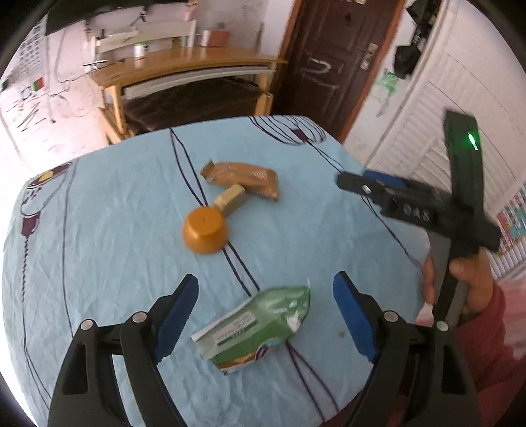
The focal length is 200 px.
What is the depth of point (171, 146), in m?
0.24
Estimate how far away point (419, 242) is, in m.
0.24
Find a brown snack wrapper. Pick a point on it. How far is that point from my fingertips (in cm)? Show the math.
Where the fingertips would meet: at (264, 276), depth: about 13.1 cm
Brown snack wrapper: at (243, 177), depth: about 19.9 cm
Forward = object depth - fingertip depth = 19.9 - 13.1 = 6.8 cm
Right of the fingertips: about -2.1 cm
Down from the fingertips: about -8.1 cm
Total distance = sqrt(forward^2 + right^2 + down^2) = sqrt(6.8^2 + (-2.1)^2 + (-8.1)^2) = 10.8 cm
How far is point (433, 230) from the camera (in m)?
0.12
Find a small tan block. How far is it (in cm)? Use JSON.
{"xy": [231, 199], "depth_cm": 18.4}
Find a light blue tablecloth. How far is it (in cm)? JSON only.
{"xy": [99, 230], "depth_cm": 15.1}
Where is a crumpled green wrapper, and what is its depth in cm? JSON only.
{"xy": [256, 328], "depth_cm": 12.1}
